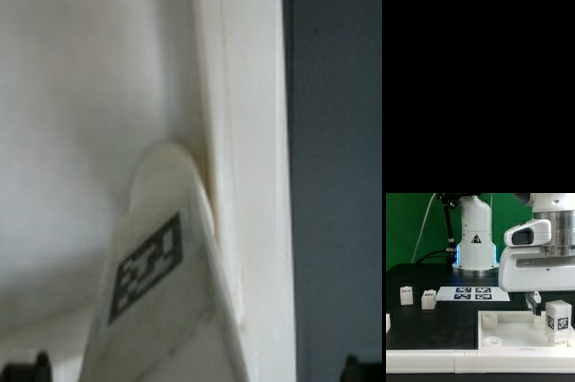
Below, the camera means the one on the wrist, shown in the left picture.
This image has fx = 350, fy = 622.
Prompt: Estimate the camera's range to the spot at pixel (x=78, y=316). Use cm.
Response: about 15.3 cm

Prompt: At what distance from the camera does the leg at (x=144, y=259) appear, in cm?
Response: about 9.6 cm

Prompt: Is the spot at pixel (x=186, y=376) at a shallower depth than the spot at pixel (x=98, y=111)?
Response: yes

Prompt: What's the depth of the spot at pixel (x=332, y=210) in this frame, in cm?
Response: about 16.9 cm

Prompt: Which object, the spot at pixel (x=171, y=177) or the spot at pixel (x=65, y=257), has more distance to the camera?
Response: the spot at pixel (x=65, y=257)

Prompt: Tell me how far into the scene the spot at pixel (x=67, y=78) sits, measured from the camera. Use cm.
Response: about 14.2 cm

